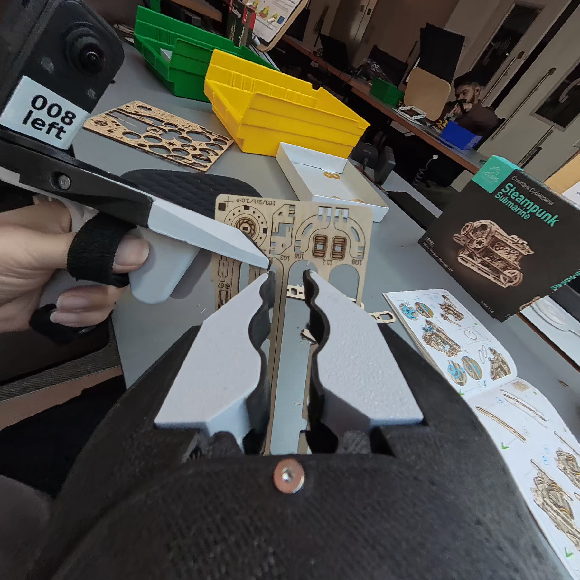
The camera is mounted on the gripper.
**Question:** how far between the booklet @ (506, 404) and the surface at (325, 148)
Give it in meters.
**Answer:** 0.551

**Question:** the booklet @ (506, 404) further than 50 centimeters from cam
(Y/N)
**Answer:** N

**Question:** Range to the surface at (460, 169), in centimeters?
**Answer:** 167.8

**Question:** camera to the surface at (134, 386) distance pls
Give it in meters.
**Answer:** 0.073

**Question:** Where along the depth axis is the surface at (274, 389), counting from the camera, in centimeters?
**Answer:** 15.7

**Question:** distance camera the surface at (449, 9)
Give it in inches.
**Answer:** 149.3

